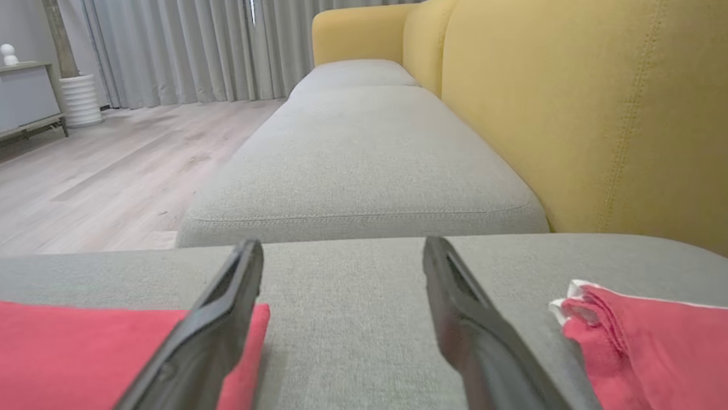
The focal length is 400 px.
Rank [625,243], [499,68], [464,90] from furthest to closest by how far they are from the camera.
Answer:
[464,90] → [499,68] → [625,243]

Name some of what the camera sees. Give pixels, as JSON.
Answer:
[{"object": "garment", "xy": [19, 381]}, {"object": "cloth", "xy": [711, 373]}]

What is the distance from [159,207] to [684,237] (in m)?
1.482

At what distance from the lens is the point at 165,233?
1249 millimetres

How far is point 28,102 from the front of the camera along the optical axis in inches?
89.14

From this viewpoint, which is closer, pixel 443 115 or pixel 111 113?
pixel 443 115

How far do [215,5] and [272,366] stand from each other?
3.674 metres

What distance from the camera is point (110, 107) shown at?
3537 mm

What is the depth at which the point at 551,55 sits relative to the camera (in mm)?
634

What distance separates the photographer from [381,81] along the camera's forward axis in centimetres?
165.7

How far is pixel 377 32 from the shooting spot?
8.373ft

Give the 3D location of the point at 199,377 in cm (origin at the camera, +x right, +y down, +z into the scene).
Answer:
(-3.0, 3.1, 6.9)

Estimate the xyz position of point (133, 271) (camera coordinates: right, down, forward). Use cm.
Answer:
(-21.8, 6.3, 36.5)

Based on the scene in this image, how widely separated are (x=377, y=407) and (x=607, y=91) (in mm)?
476

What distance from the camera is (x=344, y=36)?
259.2 centimetres

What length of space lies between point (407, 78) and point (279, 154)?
1.179 metres

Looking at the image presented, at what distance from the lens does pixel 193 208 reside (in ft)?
1.964
